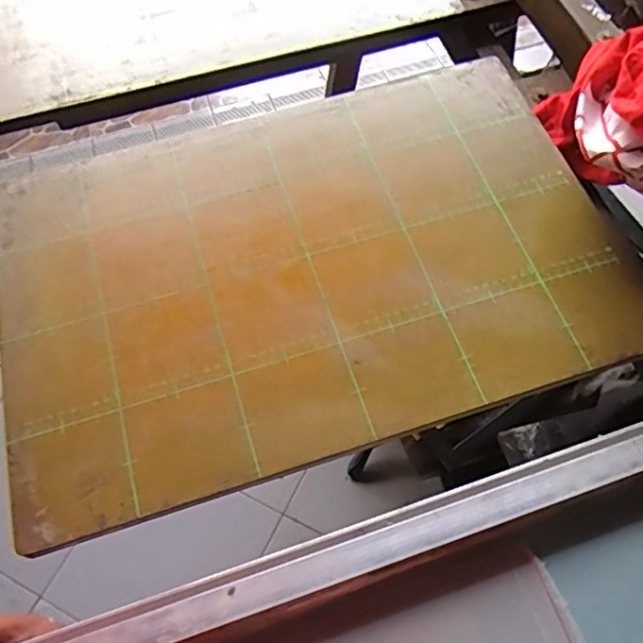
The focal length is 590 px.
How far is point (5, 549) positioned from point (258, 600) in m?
1.26

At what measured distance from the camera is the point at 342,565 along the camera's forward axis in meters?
0.42

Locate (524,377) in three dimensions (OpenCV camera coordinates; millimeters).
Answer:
(180, 49, 513)

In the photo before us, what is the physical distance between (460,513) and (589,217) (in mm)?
332

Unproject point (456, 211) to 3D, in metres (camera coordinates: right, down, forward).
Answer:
(0.138, -0.112, 0.597)

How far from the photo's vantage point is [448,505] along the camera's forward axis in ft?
1.45

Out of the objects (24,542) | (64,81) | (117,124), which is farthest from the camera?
(117,124)

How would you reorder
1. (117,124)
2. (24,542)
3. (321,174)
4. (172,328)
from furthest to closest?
(117,124), (321,174), (172,328), (24,542)

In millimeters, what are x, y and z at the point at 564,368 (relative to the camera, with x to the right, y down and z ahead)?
(217, 42, 516)

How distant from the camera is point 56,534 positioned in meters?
0.46

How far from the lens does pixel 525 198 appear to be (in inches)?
23.61

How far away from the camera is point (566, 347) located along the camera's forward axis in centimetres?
52.5

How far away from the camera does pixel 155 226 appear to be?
23.97 inches

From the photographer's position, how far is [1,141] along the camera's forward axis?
71.26 inches

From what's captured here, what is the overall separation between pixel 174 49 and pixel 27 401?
0.47 metres

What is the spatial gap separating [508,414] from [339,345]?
0.62m

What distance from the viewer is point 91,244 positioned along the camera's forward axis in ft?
1.96

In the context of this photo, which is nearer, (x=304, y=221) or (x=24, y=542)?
(x=24, y=542)

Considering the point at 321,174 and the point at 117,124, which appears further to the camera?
the point at 117,124

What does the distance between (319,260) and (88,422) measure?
25.9 centimetres

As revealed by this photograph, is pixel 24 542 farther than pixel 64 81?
No

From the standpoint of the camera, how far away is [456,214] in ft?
1.95

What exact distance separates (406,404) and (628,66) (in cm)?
37.5
